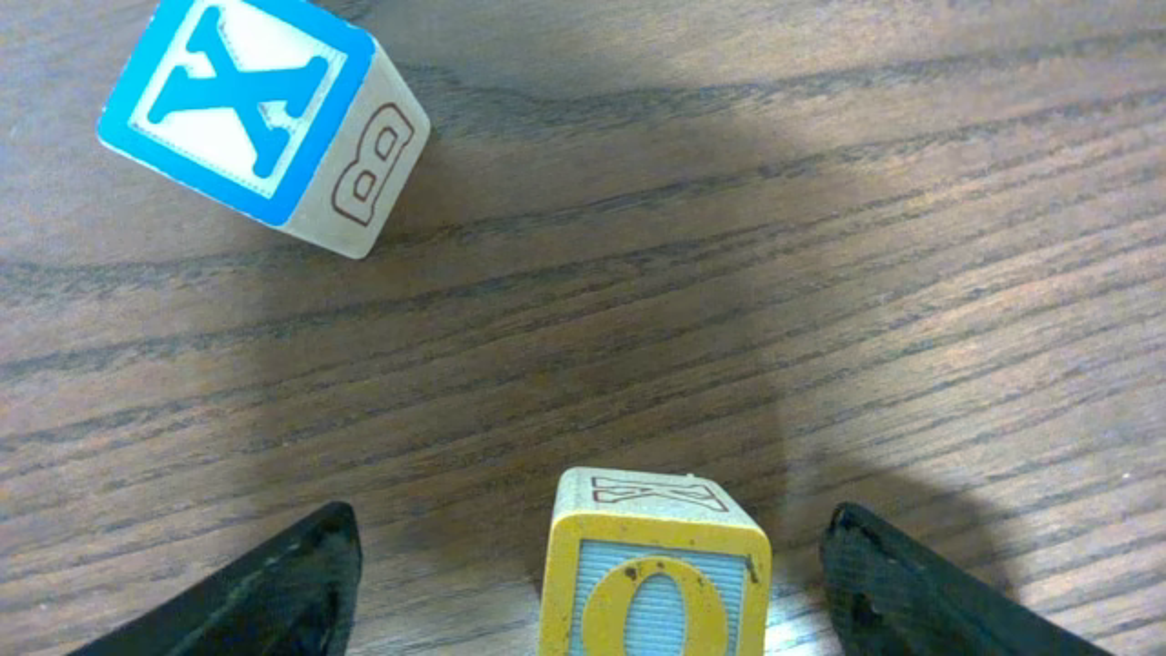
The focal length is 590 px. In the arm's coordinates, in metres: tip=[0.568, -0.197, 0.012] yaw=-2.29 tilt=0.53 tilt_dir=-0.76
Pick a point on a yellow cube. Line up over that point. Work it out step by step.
Yellow cube: at (658, 553)
Where the gripper would land: (581, 538)
Gap right in the picture ≈ 0.010 m
Gap up in the picture ≈ 0.002 m
Picture right, in the arm's axes = (cos(yaw), sin(yaw)) = (cos(-2.29), sin(-2.29)) = (-0.659, -0.752)
Picture up, in the arm's axes = (-sin(yaw), cos(yaw)) = (0.752, -0.659)
Move = gap right * picture right + gap up * picture up = 0.010 * (-0.659, -0.752) + 0.002 * (0.752, -0.659) = (-0.005, -0.009) m
New position = tip + move = (0.568, -0.197) + (-0.005, -0.009) = (0.563, -0.206) m
Distance to move = sqrt((-0.005)^2 + (-0.009)^2) = 0.010 m
Lined up before the move (within 0.02 m)? 0.010 < 0.02, so yes
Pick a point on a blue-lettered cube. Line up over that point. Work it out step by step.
Blue-lettered cube: at (265, 108)
Where the gripper would land: (581, 538)
Gap right in the picture ≈ -0.045 m
Gap up in the picture ≈ 0.064 m
Picture right, in the arm's axes = (cos(yaw), sin(yaw)) = (cos(-2.29), sin(-2.29)) = (-0.659, -0.752)
Picture up, in the arm's axes = (-sin(yaw), cos(yaw)) = (0.752, -0.659)
Move = gap right * picture right + gap up * picture up = -0.045 * (-0.659, -0.752) + 0.064 * (0.752, -0.659) = (0.078, -0.008) m
New position = tip + move = (0.568, -0.197) + (0.078, -0.008) = (0.646, -0.205) m
Distance to move = sqrt(0.078^2 + (-0.008)^2) = 0.078 m
Lined up before the move (within 0.02 m)? 0.078 >= 0.02, so no
